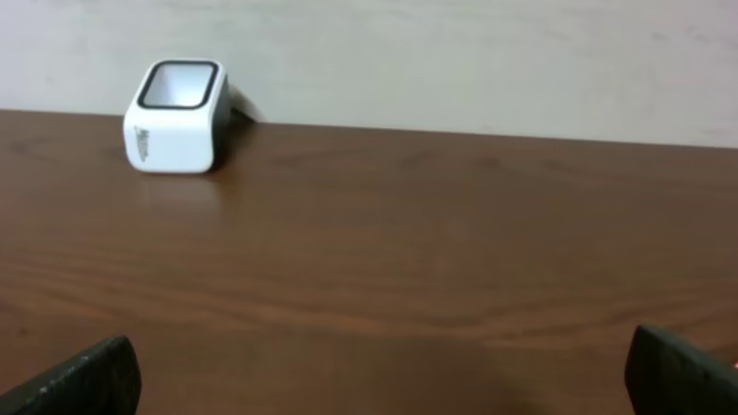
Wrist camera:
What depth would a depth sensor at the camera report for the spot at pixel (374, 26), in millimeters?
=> 551 mm
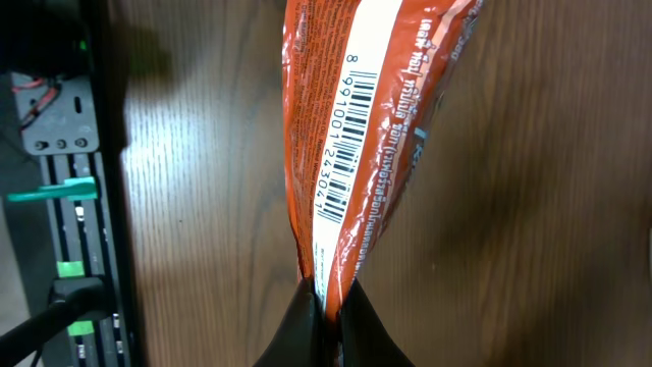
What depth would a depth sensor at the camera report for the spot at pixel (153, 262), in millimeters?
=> 359 mm
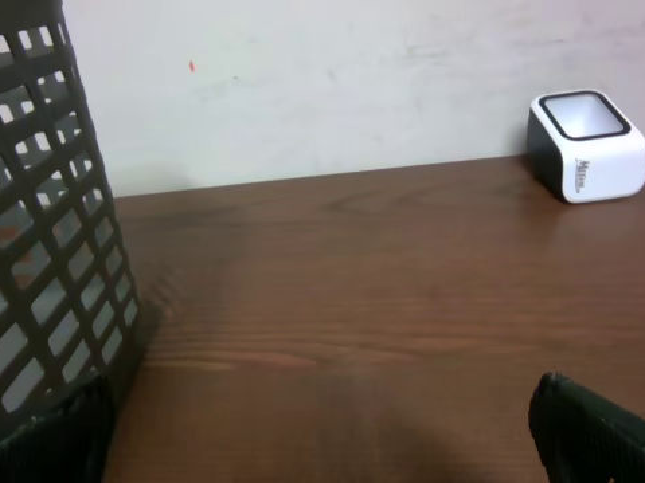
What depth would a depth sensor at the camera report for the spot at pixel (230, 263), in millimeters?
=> 451 mm
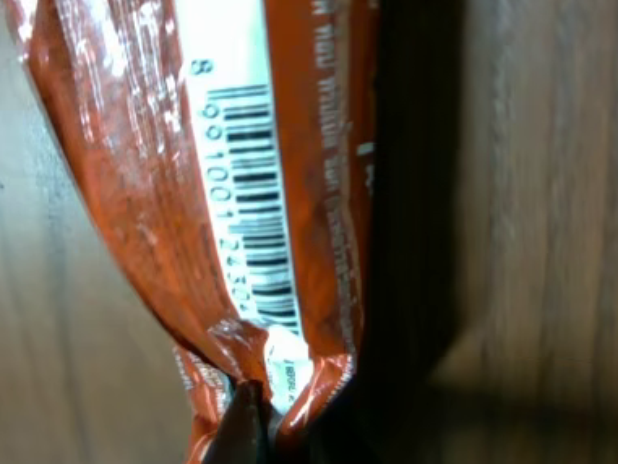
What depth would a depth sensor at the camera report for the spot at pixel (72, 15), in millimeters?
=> 65 mm
